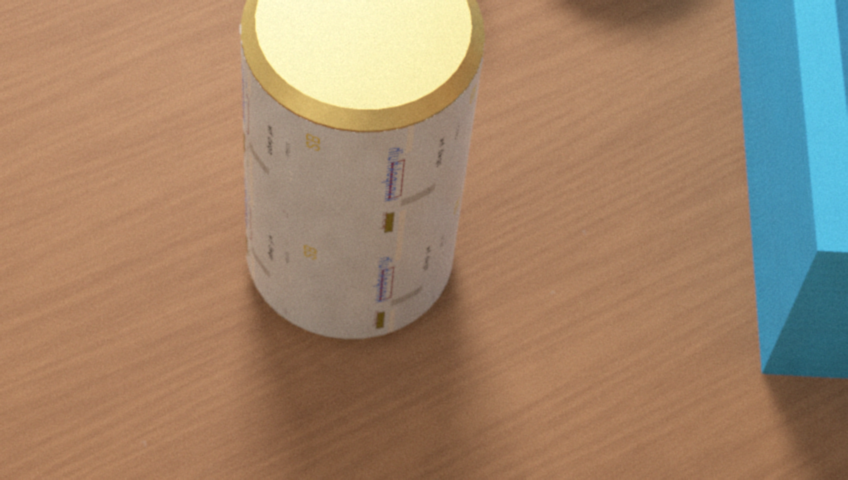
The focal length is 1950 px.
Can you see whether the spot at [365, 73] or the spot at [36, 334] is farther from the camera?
the spot at [36, 334]
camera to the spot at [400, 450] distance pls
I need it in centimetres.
59.2 cm
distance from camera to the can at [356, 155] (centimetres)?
51.9 cm
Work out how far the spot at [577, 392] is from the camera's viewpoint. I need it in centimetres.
60.6 cm
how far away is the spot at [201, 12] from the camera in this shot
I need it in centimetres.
67.4 cm
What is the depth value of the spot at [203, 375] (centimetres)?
60.1 cm
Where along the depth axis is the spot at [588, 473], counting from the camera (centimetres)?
59.2 cm
